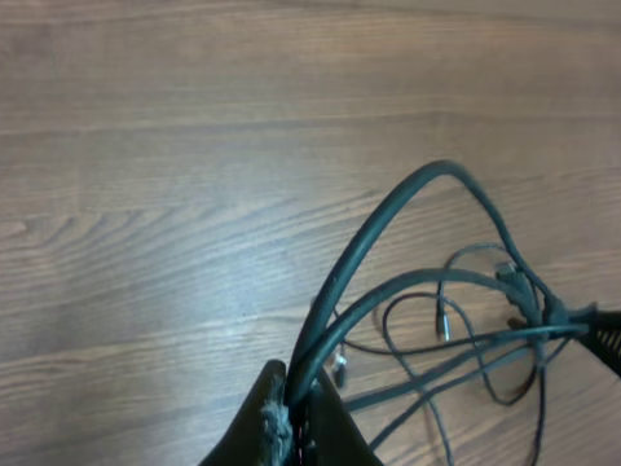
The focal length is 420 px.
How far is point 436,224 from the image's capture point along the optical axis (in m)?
0.52

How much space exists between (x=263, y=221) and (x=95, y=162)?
177 mm

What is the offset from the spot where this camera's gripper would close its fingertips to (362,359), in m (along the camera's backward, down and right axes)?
(-0.357, 0.101, 0.059)

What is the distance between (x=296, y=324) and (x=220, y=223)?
0.13 meters

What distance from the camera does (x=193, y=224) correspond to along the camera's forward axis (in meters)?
0.43

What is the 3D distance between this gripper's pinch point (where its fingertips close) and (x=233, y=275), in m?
0.34

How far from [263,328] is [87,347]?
162 millimetres

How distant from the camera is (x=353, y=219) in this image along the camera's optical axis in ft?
1.59

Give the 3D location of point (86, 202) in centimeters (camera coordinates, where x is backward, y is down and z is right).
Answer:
(-39.8, -2.9, -21.6)

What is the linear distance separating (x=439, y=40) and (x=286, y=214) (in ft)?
1.15

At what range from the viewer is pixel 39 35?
419 millimetres

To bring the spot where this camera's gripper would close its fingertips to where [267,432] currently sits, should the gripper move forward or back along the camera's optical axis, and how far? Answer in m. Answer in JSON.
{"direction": "back", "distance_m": 0.033}

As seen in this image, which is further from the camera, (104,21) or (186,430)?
(104,21)

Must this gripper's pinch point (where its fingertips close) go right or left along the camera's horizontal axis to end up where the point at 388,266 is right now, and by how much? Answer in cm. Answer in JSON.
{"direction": "right", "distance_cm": 9.3}

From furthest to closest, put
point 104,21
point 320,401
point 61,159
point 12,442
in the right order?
point 104,21
point 61,159
point 12,442
point 320,401

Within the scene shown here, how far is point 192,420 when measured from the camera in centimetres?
38.5

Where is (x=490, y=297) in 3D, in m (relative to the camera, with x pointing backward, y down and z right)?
(-0.523, 0.079, 0.223)

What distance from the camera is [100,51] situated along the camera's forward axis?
17.16 inches

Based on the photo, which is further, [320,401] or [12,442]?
[12,442]

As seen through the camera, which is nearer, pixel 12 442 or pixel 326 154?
pixel 12 442

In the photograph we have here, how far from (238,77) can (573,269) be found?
0.51 metres

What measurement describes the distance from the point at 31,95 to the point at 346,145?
33.4cm

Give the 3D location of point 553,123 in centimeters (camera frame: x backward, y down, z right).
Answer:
(-62.8, -16.2, 35.9)

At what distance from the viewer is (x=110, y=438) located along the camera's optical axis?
36.1 cm

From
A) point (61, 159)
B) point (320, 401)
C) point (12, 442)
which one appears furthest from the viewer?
point (61, 159)

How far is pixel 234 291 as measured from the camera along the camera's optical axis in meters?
0.42

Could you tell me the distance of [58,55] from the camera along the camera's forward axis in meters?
0.42
